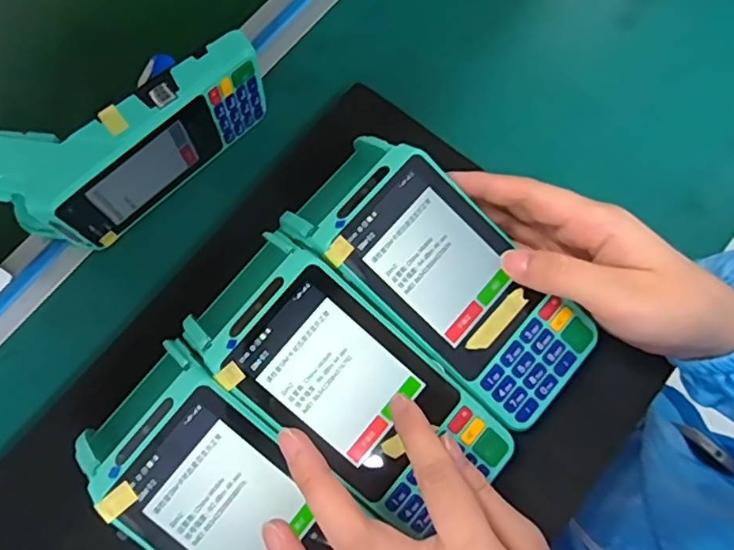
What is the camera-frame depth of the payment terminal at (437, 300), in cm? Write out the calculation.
Opposite edges: (333, 174), (569, 380)
True size parallel to the image plane ≈ 16.5 cm
Size in the image = √((569 − 333)² + (380 − 174)²) = 313 px
Focal length ≈ 570 px
Distance = focal length × true size / size in the image = 570 × 16.5 / 313 = 30.0 cm
